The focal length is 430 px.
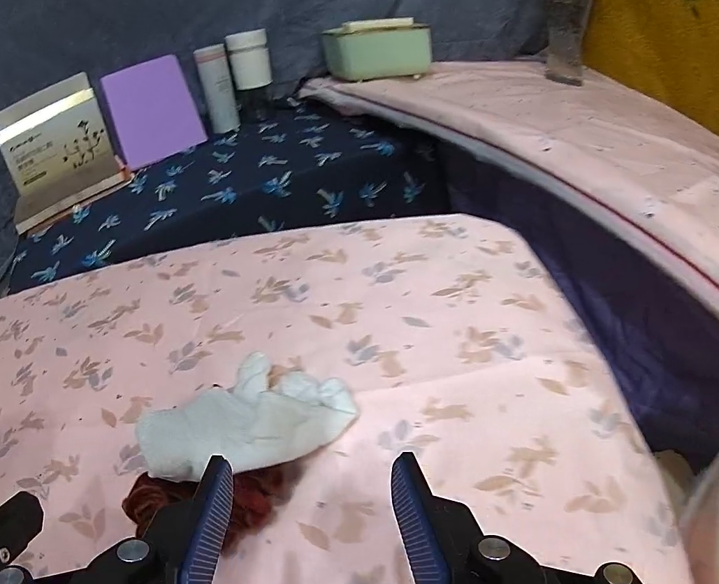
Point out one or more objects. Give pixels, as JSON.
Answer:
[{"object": "white tissue", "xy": [249, 426]}]

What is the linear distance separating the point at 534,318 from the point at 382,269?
12.7 centimetres

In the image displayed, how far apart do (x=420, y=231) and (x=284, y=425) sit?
0.829 feet

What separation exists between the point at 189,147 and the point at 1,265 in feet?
1.518

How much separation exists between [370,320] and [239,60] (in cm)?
72.9

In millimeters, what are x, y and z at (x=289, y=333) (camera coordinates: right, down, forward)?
(-49, 29, 301)

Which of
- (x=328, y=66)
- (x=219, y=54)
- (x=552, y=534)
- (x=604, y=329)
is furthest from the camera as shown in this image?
(x=328, y=66)

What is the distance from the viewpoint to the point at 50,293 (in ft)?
1.276

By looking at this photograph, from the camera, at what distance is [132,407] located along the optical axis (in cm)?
25.4

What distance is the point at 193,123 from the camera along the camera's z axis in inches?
30.20

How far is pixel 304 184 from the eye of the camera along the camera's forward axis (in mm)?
623

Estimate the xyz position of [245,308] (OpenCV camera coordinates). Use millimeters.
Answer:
(-87, 12, 325)

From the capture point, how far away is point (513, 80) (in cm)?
81.5

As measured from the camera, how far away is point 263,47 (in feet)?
2.562

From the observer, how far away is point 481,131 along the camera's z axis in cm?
52.0

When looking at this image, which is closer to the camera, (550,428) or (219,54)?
(550,428)

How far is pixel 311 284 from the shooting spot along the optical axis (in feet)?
1.120

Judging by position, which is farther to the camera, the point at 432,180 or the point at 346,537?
the point at 432,180
